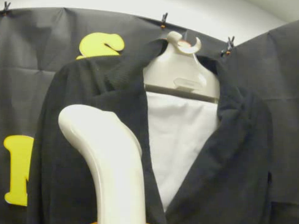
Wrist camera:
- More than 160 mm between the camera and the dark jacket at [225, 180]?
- Yes
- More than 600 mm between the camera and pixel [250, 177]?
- No
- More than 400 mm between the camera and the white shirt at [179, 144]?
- No
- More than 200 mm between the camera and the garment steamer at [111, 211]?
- No
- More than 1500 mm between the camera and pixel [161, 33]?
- No
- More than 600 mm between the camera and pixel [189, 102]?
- No
